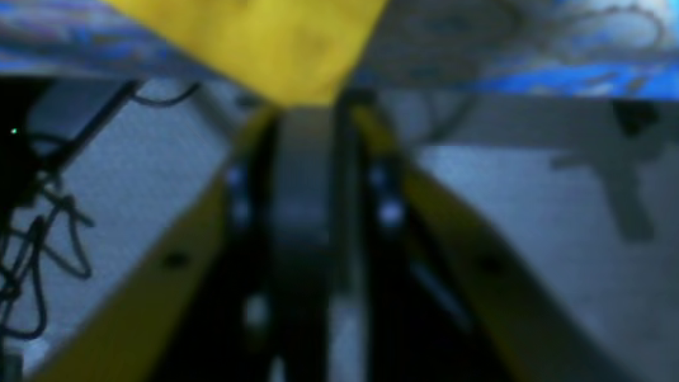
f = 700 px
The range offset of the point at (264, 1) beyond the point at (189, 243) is 0.05 m.
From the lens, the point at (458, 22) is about 0.16 m away.
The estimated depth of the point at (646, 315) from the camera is 0.98 m.
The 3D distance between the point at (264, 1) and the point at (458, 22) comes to 0.05 m.
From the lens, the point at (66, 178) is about 0.81 m away.
